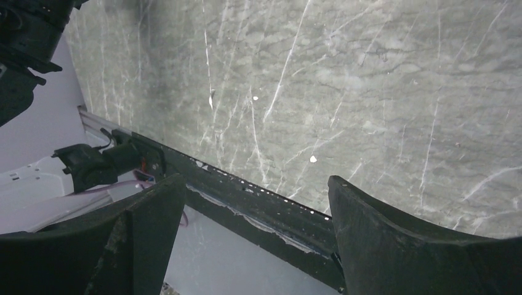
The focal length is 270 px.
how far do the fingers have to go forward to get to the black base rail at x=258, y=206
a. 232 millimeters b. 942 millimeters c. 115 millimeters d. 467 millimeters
c.
